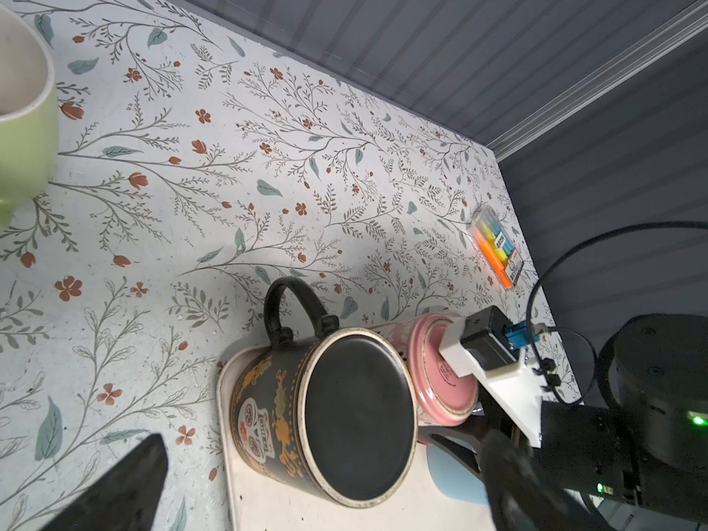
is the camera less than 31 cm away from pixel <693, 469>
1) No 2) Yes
2
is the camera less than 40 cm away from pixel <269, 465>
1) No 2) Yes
2
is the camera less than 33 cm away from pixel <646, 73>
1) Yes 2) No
2
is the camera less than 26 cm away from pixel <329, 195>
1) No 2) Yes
1
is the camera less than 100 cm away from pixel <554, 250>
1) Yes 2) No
1
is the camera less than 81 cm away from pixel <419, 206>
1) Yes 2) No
1
